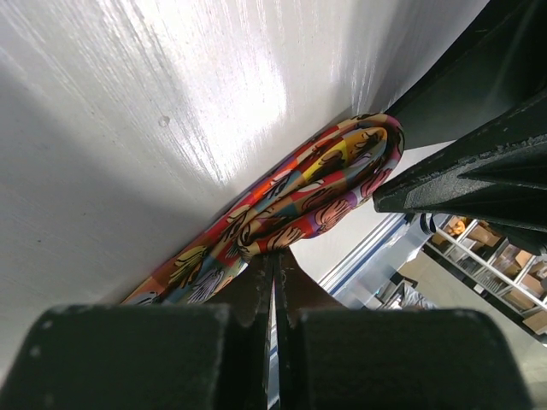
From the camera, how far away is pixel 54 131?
0.060 meters

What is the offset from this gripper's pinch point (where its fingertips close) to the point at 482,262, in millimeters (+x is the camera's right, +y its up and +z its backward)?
(2245, -630, -3452)

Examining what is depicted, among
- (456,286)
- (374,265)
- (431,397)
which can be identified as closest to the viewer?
(431,397)

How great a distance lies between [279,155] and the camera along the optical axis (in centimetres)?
12.0

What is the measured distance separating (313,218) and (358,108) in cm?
5.5

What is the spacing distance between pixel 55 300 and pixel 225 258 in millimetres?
53

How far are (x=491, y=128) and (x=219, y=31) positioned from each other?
9.9cm

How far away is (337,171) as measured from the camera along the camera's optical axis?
126 mm

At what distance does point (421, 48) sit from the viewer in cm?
14.8

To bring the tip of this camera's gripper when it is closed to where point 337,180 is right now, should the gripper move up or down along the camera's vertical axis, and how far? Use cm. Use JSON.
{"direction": "up", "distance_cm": 2.6}

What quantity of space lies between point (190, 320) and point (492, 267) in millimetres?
4249

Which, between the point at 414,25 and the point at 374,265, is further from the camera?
the point at 374,265

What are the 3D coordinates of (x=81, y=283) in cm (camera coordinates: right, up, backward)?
(-5.2, -2.1, -8.8)

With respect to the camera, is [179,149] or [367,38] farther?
[367,38]

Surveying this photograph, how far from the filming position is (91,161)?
69 millimetres

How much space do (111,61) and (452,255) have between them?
4.373 meters

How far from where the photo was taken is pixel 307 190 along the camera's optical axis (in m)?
0.122

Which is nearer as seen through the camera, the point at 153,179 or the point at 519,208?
the point at 153,179

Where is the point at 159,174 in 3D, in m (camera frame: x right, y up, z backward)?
(-0.030, 0.007, -0.085)

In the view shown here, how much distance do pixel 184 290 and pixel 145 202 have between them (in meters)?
0.041

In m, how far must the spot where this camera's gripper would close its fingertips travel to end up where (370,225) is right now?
0.173

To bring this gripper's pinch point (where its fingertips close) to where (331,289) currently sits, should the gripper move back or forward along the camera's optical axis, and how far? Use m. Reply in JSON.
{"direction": "forward", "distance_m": 0.208}

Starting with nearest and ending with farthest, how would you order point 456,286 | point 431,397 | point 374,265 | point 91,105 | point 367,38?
point 431,397 → point 91,105 → point 367,38 → point 374,265 → point 456,286

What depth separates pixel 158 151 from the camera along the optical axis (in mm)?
80

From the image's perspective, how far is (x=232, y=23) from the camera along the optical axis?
73 mm

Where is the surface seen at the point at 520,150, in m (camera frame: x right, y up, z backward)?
(0.084, 0.018, -0.114)

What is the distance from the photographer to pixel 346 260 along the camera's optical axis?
0.321m
